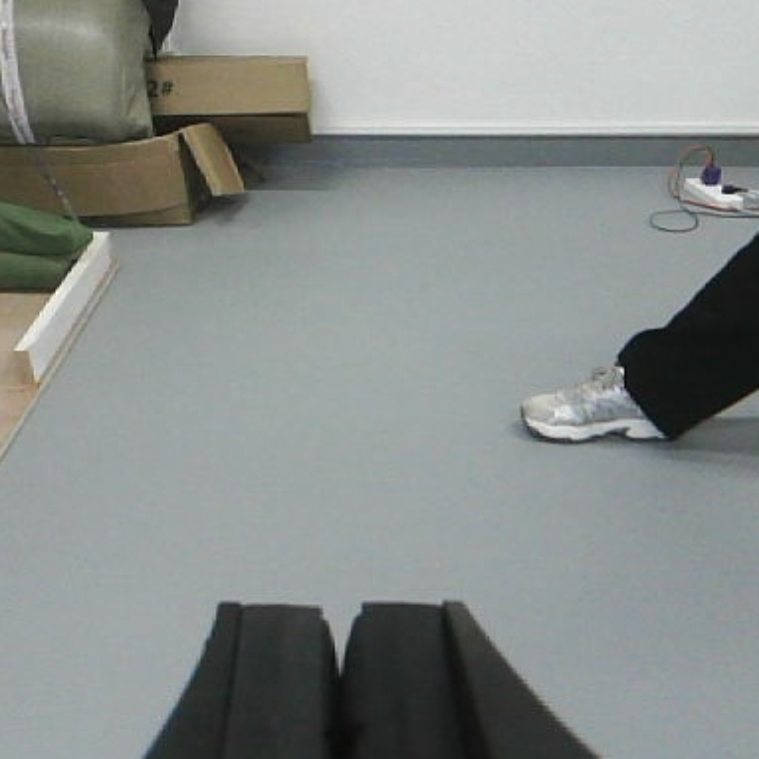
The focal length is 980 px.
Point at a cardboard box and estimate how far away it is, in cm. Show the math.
Pixel: (254, 98)
Endpoints: (228, 56), (228, 141)
Apparent span = 141 − 56 = 85 px
Physical span ≈ 24.0 cm
Distance = focal length × physical span / apparent span = 980 × 24.0 / 85 = 276.7 cm
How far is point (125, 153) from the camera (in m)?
2.67
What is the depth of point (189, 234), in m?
2.75
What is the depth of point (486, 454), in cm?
178.7
